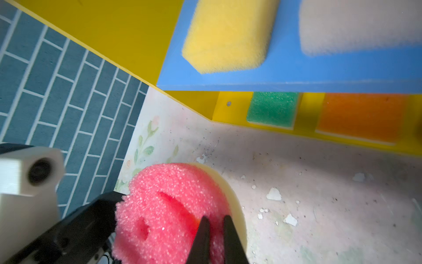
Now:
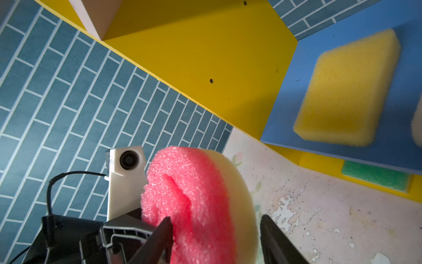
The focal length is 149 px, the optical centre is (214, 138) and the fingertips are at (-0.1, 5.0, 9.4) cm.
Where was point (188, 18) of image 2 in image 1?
out of view
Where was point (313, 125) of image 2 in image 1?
[201, 42]
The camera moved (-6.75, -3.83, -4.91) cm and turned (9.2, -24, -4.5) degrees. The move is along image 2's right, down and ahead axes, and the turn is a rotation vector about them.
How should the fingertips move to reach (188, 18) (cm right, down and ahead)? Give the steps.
Match in image 1: out of view, so can't triangulate
Depth ≈ 19.6 cm
Right of the camera ≈ -3.5 cm
Down from the camera ≈ -14.8 cm
From the fingertips = (right, down, depth) - fingertips = (-3.5, -14.8, 19.6) - (-0.1, 5.0, 9.4) = (-3.4, -19.8, 10.2) cm
Between the fingers? no
